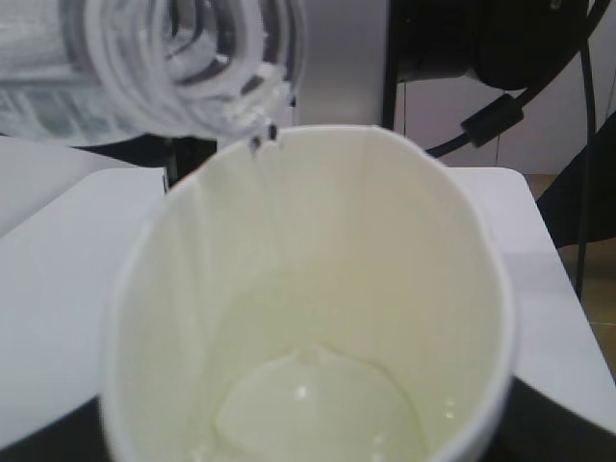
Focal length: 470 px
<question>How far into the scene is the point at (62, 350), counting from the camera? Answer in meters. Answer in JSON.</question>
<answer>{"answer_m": 0.363}</answer>
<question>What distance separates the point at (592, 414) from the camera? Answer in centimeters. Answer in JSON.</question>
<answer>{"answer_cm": 29.0}</answer>
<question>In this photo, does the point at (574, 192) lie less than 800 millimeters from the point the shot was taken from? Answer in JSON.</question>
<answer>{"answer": false}</answer>
